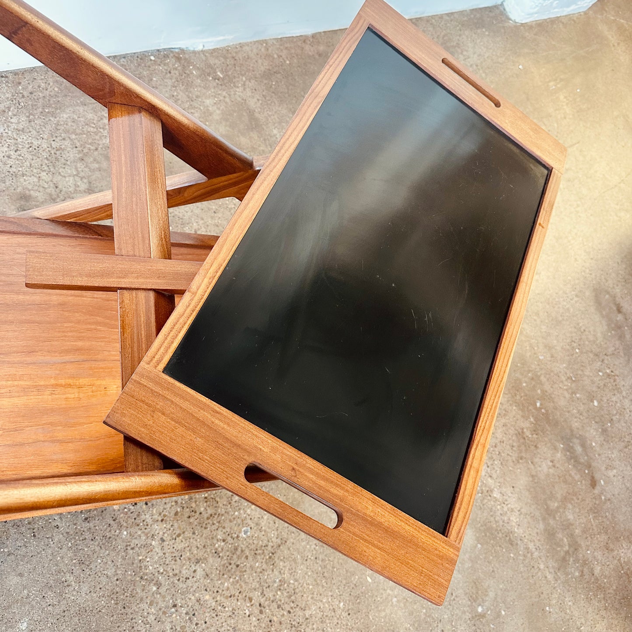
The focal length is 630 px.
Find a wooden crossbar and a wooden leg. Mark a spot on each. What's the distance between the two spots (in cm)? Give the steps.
Wooden crossbar: pixel (106, 272), depth ≈ 76.7 cm
Wooden leg: pixel (138, 240), depth ≈ 82.7 cm
Difference in the image plane ≈ 5.1 cm
Depth difference = 82.7 - 76.7 = 6.0 cm
Distance = sqrt(difference in the image plane^2 + depth difference^2) = sqrt(5.1^2 + 6.0^2) = 7.9 cm
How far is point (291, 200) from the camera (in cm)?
80.8
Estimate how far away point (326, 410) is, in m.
0.766
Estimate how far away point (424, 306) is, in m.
0.856
